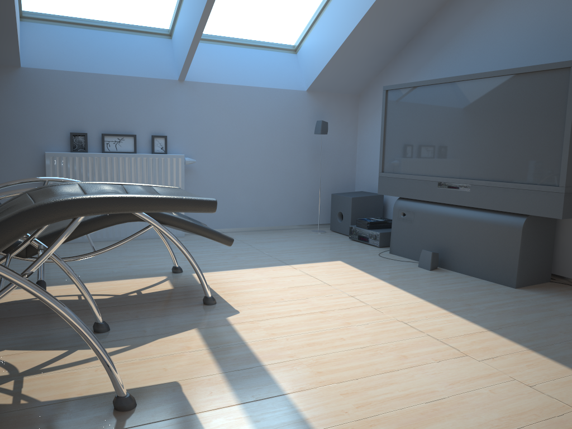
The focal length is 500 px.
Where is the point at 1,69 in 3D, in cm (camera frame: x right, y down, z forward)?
(-235, -120, 410)

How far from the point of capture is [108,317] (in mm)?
2537

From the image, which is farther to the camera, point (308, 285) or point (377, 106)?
point (377, 106)

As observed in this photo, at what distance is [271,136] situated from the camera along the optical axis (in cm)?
523

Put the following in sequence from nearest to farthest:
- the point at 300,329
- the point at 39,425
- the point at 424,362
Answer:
the point at 39,425 < the point at 424,362 < the point at 300,329

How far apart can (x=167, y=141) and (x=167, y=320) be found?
2.63 m

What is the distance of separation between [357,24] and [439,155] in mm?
1479

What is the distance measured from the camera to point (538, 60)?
11.8 feet

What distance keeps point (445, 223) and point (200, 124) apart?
252 cm

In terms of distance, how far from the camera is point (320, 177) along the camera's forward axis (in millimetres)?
5249

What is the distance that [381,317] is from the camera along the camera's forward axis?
2654 millimetres

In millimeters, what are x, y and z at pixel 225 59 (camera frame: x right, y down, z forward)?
(-620, -1586, 5070)

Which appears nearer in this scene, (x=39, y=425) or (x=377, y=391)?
(x=39, y=425)

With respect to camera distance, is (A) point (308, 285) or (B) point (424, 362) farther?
(A) point (308, 285)

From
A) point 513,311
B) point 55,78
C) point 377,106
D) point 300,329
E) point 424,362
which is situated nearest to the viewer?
point 424,362

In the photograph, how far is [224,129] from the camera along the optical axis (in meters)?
5.00

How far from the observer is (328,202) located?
564cm

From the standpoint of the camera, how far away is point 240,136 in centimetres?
508

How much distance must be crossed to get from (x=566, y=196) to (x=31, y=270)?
2924mm

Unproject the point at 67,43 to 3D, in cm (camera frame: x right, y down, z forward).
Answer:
(-195, -152, 442)

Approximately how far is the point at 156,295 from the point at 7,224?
151cm

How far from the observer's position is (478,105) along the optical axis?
3.53 meters

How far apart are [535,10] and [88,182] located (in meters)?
3.32
